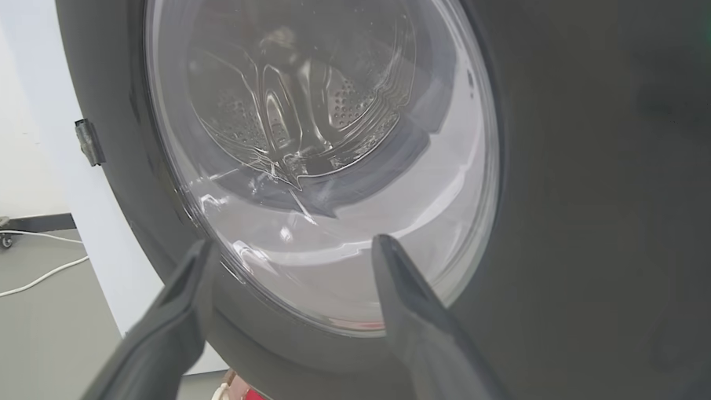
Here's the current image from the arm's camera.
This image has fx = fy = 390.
1. In terms of distance to the camera, which is greater: pixel (31,349) or pixel (72,252)? Tell me briefly.
Pixel (72,252) is farther.
2. In terms of distance to the camera, which is greater: pixel (106,244) or pixel (25,177)? Tell me briefly.
Pixel (25,177) is farther.
3. In terms of distance to the camera, which is greater: pixel (34,64) or pixel (28,186)? Tell me briefly.
Pixel (28,186) is farther.
